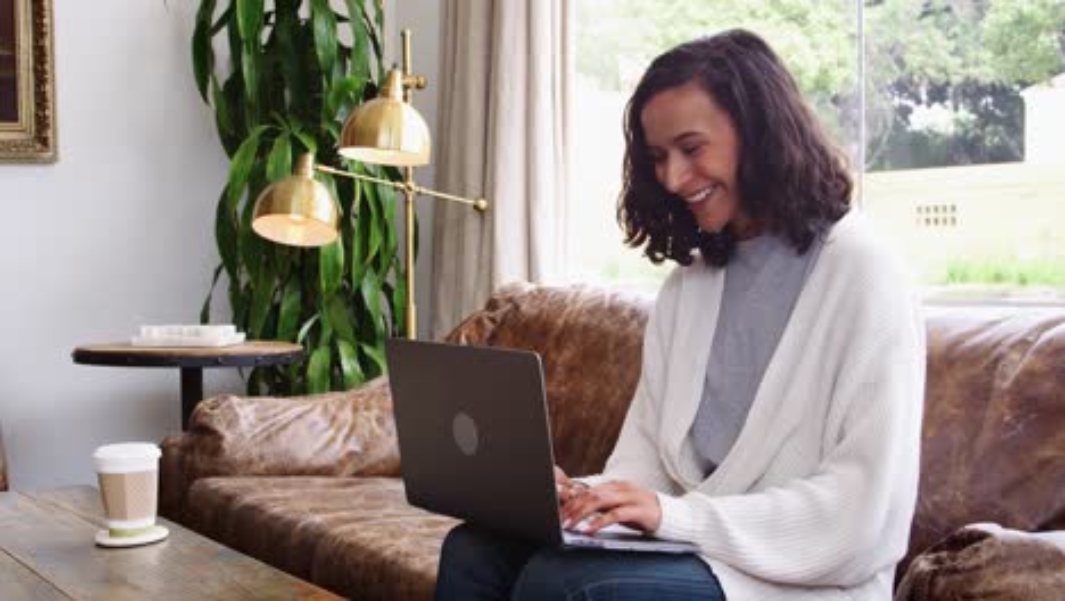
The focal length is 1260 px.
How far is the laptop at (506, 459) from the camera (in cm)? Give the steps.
Opposite edges: (387, 343), (695, 551)
True size ≈ 42.8 cm
Size in pixels = √((695 − 387)² + (551 − 343)²) = 372 px
Distance = focal length × true size ÷ size in pixels = 1260 × 42.8 ÷ 372 = 145.0 cm
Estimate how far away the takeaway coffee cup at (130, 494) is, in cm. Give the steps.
Opposite edges: (130, 442), (130, 546)
True size ≈ 14.8 cm
Size in pixels = 546 − 442 = 104 px
Distance = focal length × true size ÷ size in pixels = 1260 × 14.8 ÷ 104 = 179.3 cm
